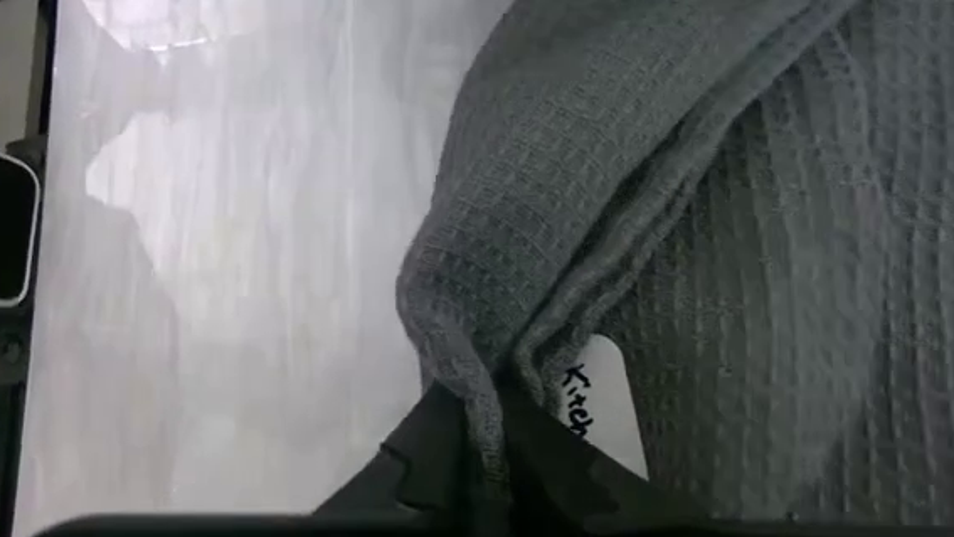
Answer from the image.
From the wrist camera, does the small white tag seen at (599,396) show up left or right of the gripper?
right
